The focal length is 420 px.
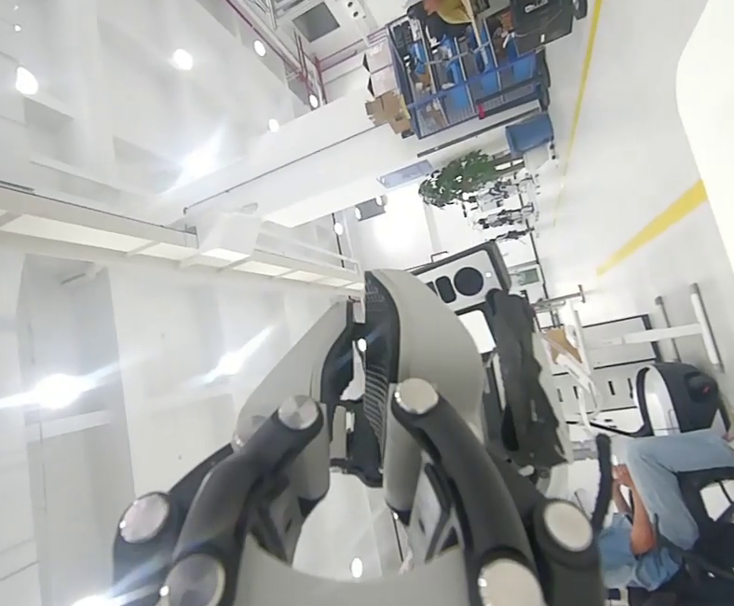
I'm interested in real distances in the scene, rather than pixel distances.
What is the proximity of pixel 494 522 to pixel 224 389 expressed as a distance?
6.220m

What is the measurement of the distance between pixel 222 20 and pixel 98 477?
253.81 inches

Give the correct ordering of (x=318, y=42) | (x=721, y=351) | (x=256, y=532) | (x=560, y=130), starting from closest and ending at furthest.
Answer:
(x=256, y=532) → (x=721, y=351) → (x=560, y=130) → (x=318, y=42)

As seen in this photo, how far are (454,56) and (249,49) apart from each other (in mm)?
3748

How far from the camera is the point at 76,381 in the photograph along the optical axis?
4.423 metres

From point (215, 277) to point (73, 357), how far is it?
2182 millimetres

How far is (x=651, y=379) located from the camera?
2590 millimetres

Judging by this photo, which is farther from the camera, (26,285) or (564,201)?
(564,201)

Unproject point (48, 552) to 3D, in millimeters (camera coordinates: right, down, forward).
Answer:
(-2950, 2305, 3793)

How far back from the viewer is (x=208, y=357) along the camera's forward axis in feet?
18.952

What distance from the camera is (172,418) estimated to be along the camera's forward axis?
503.2 cm

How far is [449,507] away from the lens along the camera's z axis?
0.076 m

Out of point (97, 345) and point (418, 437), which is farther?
point (97, 345)

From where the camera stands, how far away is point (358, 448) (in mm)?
151

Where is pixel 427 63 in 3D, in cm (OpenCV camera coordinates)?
(68.1, -273.4, 470.4)

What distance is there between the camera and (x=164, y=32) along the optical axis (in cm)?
550.1

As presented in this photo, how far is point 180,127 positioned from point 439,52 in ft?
11.572

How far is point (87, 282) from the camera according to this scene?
477.0 cm

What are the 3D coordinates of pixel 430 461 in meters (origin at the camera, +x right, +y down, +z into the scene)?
(0.013, 0.032, 0.084)

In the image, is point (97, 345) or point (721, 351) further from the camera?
point (97, 345)

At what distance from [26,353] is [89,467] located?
1.325 meters

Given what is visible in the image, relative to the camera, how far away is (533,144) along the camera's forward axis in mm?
5137

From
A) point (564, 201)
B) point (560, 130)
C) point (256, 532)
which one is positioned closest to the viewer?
point (256, 532)
